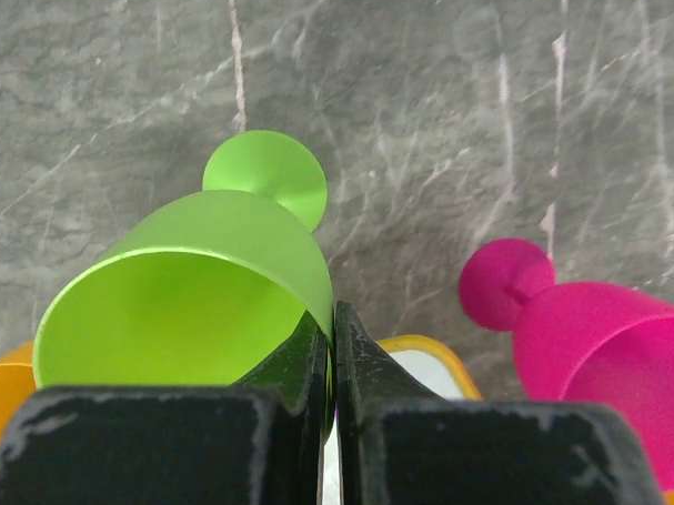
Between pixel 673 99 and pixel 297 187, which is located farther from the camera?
pixel 673 99

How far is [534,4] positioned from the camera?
28.9cm

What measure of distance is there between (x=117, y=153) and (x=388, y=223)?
0.203m

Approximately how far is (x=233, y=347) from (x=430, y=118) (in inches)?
8.44

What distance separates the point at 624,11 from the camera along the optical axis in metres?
0.289

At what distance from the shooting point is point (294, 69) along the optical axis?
0.980 ft

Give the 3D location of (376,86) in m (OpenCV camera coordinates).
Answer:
(0.028, -0.116, 0.301)

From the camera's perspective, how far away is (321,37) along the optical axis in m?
0.294

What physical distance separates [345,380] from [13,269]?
356mm

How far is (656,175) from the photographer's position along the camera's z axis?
0.315 m

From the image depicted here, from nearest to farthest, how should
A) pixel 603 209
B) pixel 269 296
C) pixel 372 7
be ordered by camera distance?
pixel 269 296, pixel 372 7, pixel 603 209

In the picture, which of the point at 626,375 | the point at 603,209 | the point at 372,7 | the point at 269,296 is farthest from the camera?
the point at 603,209

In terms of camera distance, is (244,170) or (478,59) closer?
(244,170)

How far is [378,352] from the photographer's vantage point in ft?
0.317

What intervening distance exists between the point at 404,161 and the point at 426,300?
0.353ft

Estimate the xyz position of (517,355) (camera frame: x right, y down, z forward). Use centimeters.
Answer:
(9.5, 5.4, 22.7)

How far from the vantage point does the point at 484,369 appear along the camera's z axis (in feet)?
1.154

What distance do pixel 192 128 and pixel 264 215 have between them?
0.202 metres

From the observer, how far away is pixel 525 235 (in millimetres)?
326

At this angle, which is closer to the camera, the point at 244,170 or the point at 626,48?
the point at 244,170

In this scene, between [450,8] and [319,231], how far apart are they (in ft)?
0.579

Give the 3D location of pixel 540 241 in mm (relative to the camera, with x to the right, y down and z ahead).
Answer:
(153, -8, 327)

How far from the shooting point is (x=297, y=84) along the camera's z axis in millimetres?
301
